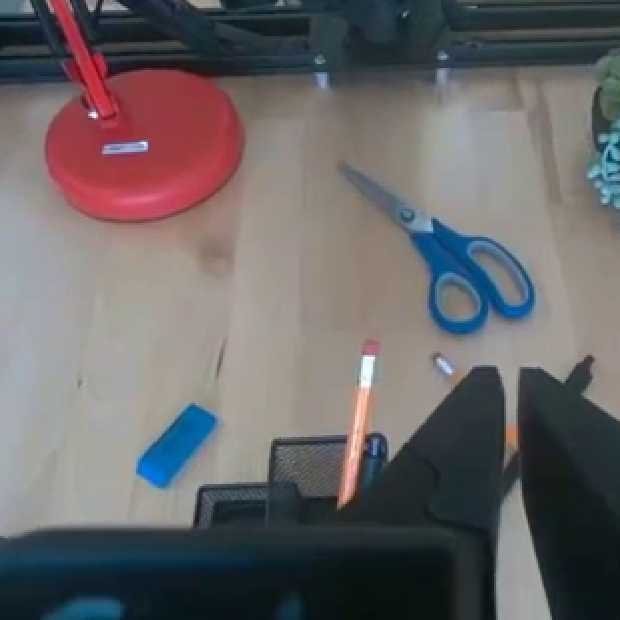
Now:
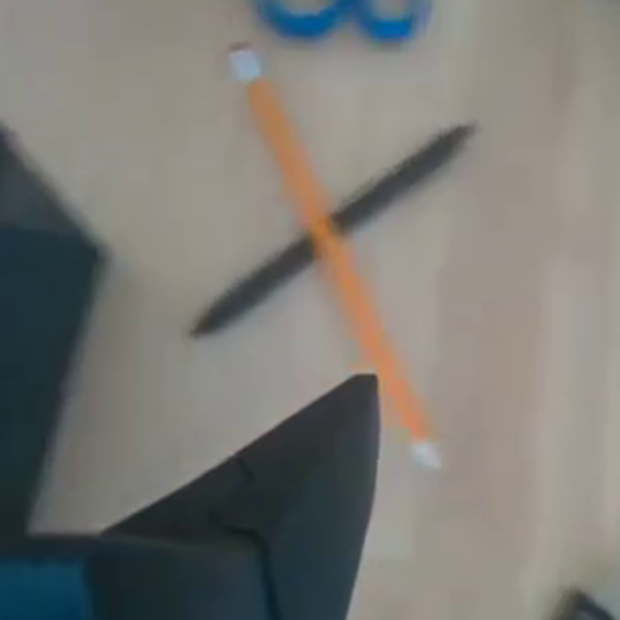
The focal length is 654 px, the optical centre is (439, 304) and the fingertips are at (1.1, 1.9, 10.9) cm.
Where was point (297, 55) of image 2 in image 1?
[469, 345]
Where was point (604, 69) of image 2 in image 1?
out of view
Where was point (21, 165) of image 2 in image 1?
[385, 451]
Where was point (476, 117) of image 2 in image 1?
[589, 349]
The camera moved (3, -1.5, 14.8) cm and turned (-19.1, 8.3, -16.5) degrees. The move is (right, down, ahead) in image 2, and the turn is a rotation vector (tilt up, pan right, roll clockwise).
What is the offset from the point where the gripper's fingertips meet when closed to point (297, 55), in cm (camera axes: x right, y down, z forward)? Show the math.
In image 1: (469, 345)
Lens distortion: small
With the camera's turn undone = (469, 345) rotated by (19.1, -8.3, 16.5) degrees = (393, 118)
Disparity in x = 393 − 297 = 96 px
Pixels from centre = 393 − 439 = -46 px
Depth = (focal length × move right − pixels from centre × move ahead) ÷ disparity = (654 × 3 − (-46) × 14.8) ÷ 96 = (1962 − (-680.8)) ÷ 96 = 2642.8 ÷ 96 = 27.5 cm
Right of the camera = (x − centre x) × depth ÷ focal length = (297 − 439) × 27.5 ÷ 654 = -6.0 cm
Down from the camera = (y − centre y) × depth ÷ focal length = (55 − 304) × 27.5 ÷ 654 = -10.5 cm
From the fingertips = (right, down, depth) − fingertips = (-6.0, -10.5, 27.5) − (1.1, 1.9, 10.9) = (-7.1, -12.4, 16.6) cm
Would the fingertips close on that exact spot? no
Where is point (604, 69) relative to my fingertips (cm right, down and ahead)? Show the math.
In image 1: out of view, so can't triangulate
Depth ≈ 31.7 cm
Right of the camera = (x − centre x) × depth ÷ focal length = (604 − 439) × 31.7 ÷ 654 = 8.0 cm
Down from the camera = (y − centre y) × depth ÷ focal length = (69 − 304) × 31.7 ÷ 654 = -11.4 cm
From the fingertips = (right, down, depth) − fingertips = (8.0, -11.4, 31.7) − (1.1, 1.9, 10.9) = (6.9, -13.3, 20.8) cm
Would the fingertips close on that exact spot? no
